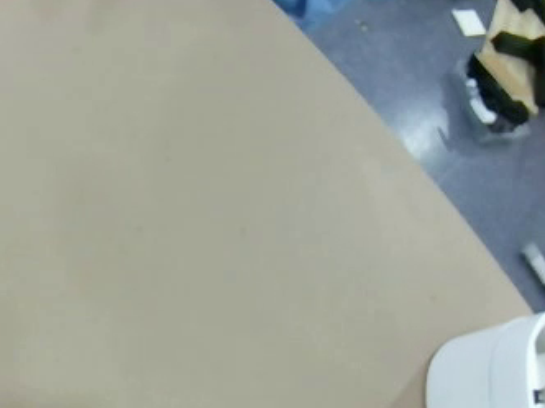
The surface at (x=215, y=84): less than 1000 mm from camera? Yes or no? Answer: Yes.
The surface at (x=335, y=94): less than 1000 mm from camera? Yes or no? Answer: Yes.
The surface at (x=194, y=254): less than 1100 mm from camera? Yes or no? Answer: Yes.
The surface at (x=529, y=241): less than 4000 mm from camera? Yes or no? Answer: Yes.
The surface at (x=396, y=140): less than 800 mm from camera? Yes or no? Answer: Yes.
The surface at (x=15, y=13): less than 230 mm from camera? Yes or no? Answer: No.
